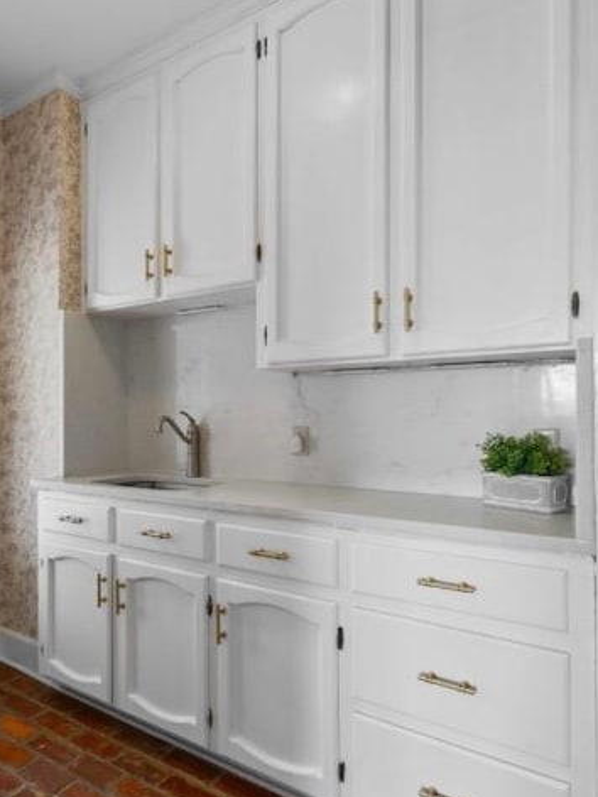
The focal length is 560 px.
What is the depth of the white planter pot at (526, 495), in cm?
167.1
